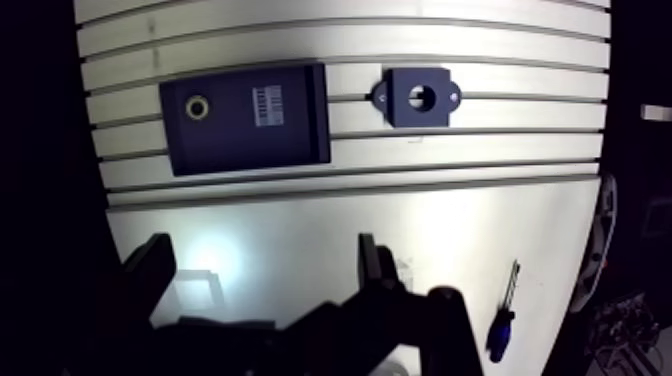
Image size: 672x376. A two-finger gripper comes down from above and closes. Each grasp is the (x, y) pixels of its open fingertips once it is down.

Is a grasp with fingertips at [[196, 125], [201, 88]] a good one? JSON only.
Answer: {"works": true}

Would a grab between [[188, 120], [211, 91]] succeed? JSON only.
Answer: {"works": true}

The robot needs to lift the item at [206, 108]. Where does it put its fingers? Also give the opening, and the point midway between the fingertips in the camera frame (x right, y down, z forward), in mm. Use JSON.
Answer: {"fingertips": [[192, 87], [207, 125]], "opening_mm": 55, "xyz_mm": [-171, -119, 465]}

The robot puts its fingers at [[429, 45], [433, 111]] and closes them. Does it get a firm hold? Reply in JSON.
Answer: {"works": false, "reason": "finger_hits_object"}

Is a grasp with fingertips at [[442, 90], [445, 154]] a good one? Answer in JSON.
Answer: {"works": false, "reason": "finger_hits_object"}

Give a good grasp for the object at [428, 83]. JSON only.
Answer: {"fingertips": [[418, 130], [419, 61]]}

